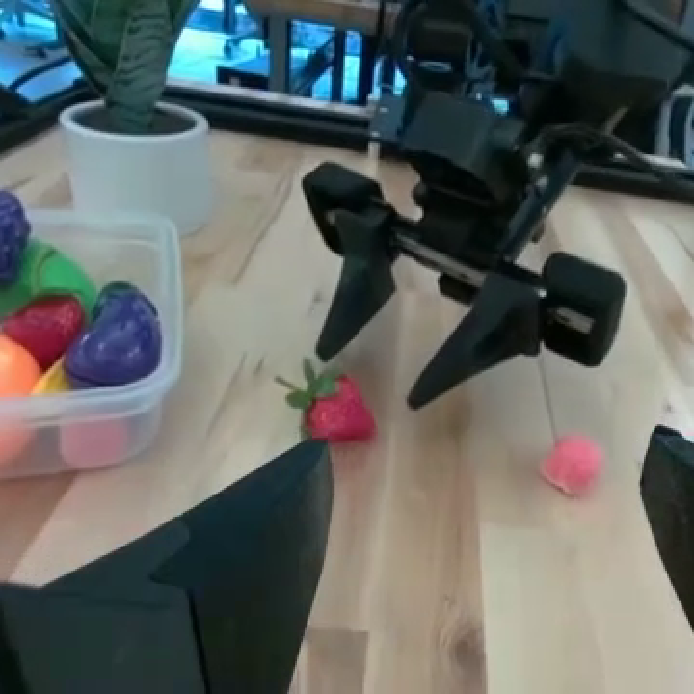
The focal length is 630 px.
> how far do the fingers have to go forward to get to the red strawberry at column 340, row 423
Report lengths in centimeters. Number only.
17.1
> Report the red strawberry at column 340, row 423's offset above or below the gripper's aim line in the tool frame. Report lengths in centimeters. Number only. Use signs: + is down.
7.7
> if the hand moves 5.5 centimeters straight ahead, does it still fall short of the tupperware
yep
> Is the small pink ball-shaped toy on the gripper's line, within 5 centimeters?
nope
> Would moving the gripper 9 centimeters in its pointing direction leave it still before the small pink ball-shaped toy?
yep
